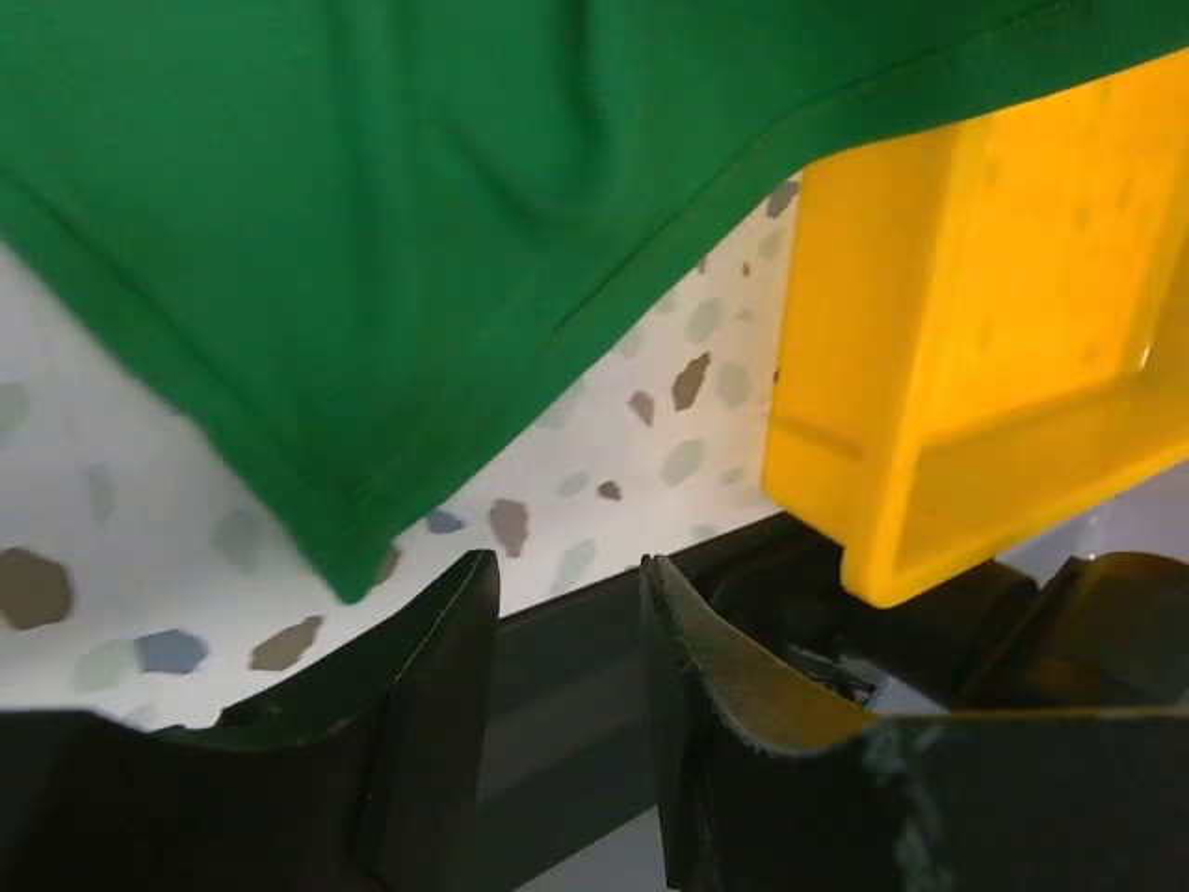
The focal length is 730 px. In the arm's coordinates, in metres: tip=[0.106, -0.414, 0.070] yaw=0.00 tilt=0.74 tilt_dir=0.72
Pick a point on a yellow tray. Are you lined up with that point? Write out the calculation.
Yellow tray: pixel (985, 342)
Where the gripper would land if lowered straight down: (453, 480)
Offset right in the picture ≈ 0.264 m
Offset up in the picture ≈ 0.004 m
Picture right, in the arm's axes = (cos(yaw), sin(yaw)) = (cos(0.00), sin(0.00)) = (1.000, 0.000)
Picture up, in the arm's axes = (-sin(yaw), cos(yaw)) = (0.000, 1.000)
Move = offset right × picture right + offset up × picture up = 0.264 × (1.000, 0.000) + 0.004 × (0.000, 1.000) = (0.264, 0.004) m
Goal = tip + move = (0.106, -0.414) + (0.264, 0.004) = (0.370, -0.410) m
Distance to move = √(0.264² + 0.004²) = 0.264 m
Lined up (within 0.02 m)? 0.264 ≥ 0.02, so no
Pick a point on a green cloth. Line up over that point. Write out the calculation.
Green cloth: pixel (357, 223)
Where the gripper would land if lowered straight down: (453, 480)
Offset right in the picture ≈ -0.019 m
Offset up in the picture ≈ 0.065 m
Picture right, in the arm's axes = (cos(yaw), sin(yaw)) = (cos(0.00), sin(0.00)) = (1.000, 0.000)
Picture up, in the arm's axes = (-sin(yaw), cos(yaw)) = (0.000, 1.000)
Move = offset right × picture right + offset up × picture up = -0.019 × (1.000, 0.000) + 0.065 × (0.000, 1.000) = (-0.019, 0.065) m
Goal = tip + move = (0.106, -0.414) + (-0.019, 0.065) = (0.087, -0.349) m
Distance to move = √((-0.019)² + 0.065²) = 0.068 m
Lined up to begin with (within 0.02 m)? 0.068 ≥ 0.02, so no
